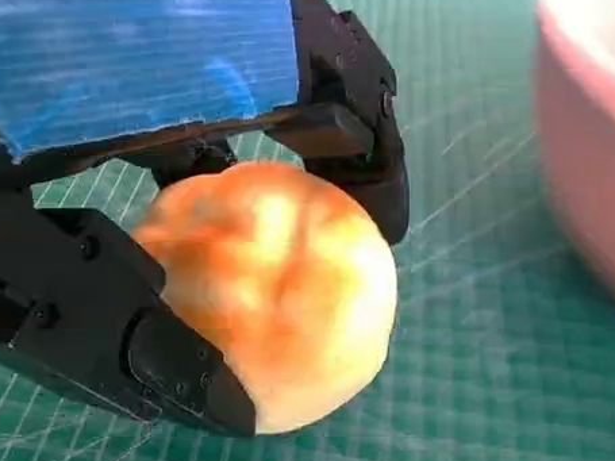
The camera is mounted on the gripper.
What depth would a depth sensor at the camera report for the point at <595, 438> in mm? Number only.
168
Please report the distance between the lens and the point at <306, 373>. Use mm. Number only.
121
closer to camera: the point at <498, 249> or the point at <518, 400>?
point at <518, 400>
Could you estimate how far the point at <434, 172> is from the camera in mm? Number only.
241
